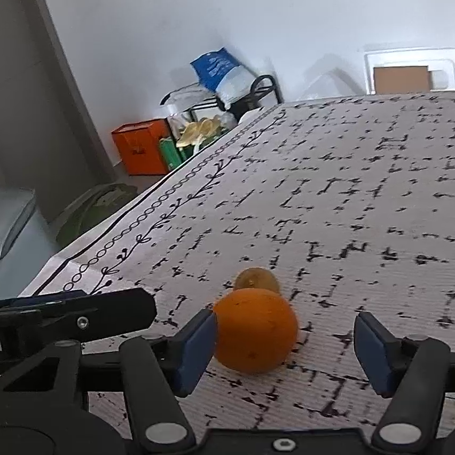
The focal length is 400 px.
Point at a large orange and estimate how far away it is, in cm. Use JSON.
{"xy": [256, 322], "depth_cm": 16.7}
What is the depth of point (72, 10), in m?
2.042
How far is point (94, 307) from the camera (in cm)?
14.4
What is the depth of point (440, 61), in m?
1.444
